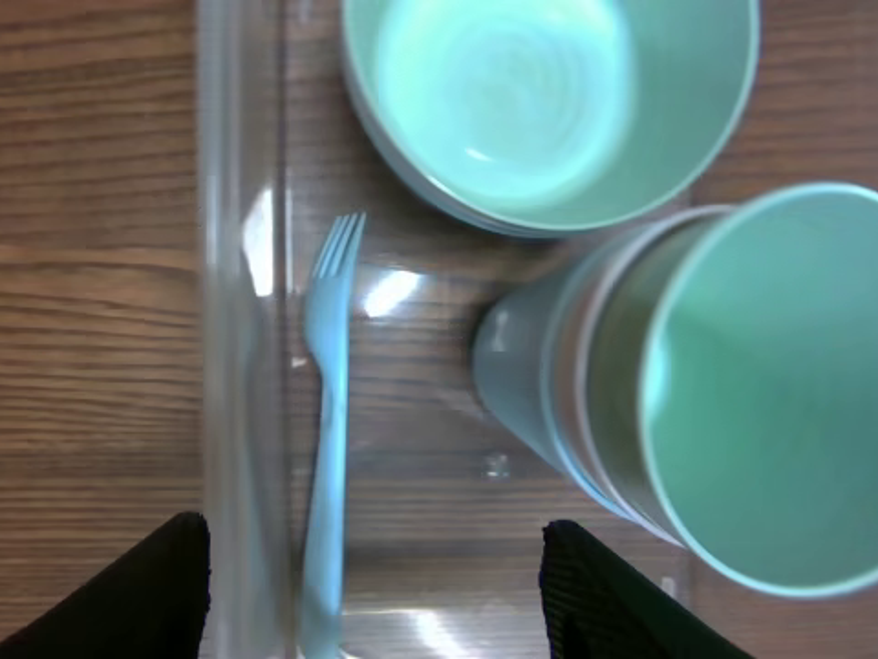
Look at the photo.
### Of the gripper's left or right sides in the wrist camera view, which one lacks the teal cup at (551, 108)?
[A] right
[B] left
B

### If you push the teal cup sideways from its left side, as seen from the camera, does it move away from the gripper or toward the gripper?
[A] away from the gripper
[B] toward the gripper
A

